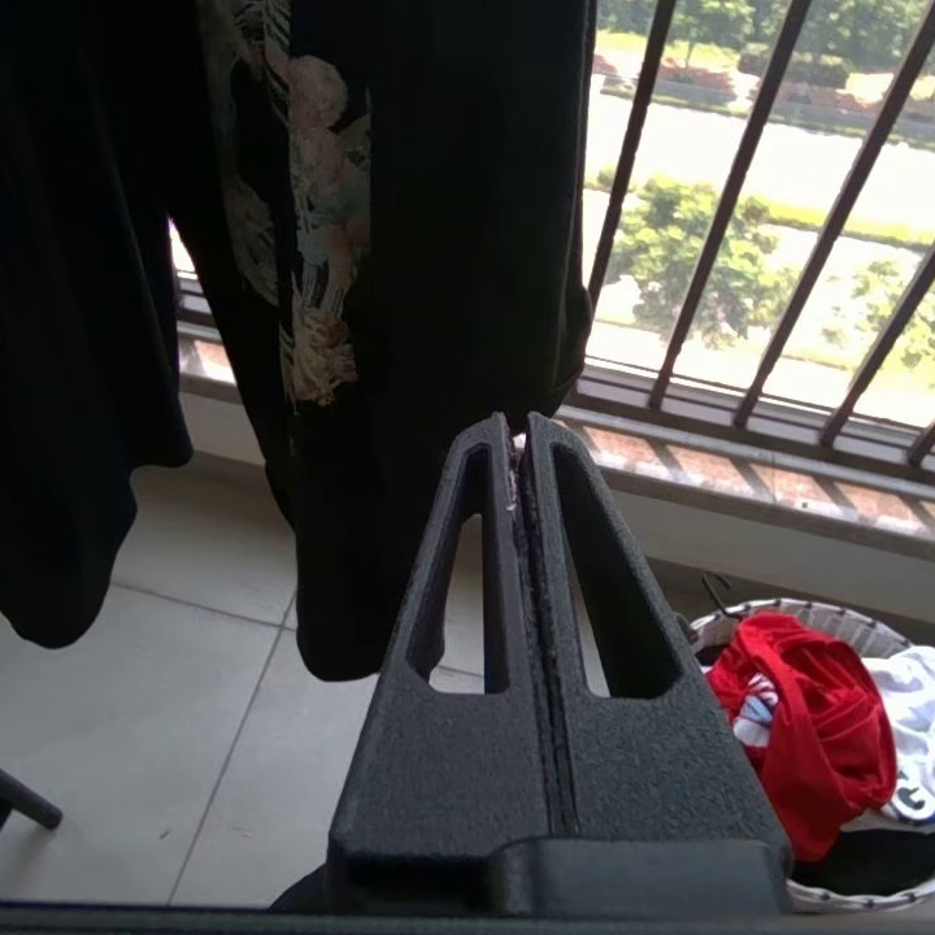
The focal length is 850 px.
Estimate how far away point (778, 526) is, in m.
1.317
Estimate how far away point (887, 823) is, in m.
0.855
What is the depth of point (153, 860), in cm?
116.8
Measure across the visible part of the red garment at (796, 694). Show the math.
Physical size ≈ 24.6 cm
Edge pixels: (757, 613), (856, 816)
Size in the image = √((856 - 757)² + (816 - 613)²) = 226 px
